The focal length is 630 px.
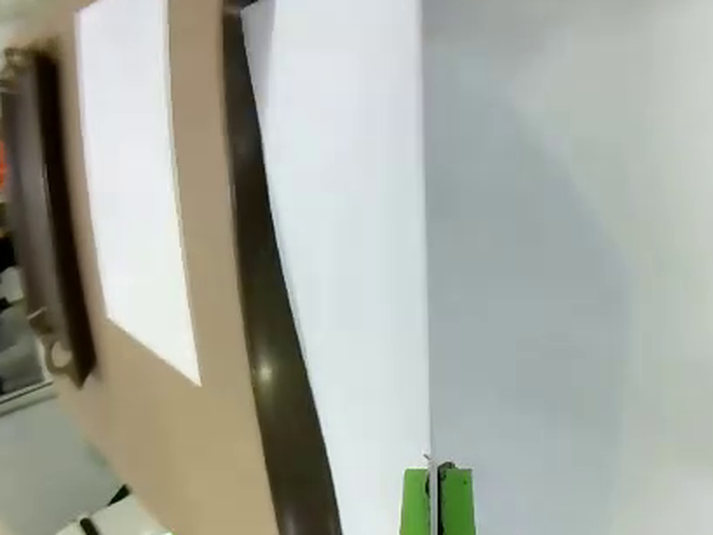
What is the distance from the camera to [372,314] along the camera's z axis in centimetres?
25.8

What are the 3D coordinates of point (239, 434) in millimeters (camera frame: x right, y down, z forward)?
(-81, 112, 413)

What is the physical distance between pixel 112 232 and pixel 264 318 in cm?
29.2

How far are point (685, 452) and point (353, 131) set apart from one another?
163 mm

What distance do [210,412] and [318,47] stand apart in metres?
0.29

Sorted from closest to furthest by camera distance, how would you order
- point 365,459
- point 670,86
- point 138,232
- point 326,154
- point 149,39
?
point 670,86, point 326,154, point 365,459, point 149,39, point 138,232

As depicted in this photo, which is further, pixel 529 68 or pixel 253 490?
pixel 253 490

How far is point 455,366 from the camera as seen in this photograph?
22.9 centimetres

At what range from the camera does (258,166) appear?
282 mm

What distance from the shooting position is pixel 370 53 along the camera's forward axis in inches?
8.68

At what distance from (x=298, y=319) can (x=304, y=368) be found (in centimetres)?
2.7

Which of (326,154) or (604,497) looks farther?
(326,154)

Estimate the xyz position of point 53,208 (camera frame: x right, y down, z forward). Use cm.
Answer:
(-32.3, -6.7, 61.5)

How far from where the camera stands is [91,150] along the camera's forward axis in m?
0.54

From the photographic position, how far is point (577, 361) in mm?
186

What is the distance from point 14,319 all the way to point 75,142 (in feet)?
13.61

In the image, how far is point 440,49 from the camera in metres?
0.20

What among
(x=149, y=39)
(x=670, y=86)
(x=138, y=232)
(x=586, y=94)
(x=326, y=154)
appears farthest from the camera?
(x=138, y=232)

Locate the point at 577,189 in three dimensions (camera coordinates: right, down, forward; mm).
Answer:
(64, -24, 175)

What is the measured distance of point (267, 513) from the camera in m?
0.41

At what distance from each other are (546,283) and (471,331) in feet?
0.13

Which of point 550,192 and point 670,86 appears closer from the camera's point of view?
point 670,86

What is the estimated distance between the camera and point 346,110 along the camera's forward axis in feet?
0.78
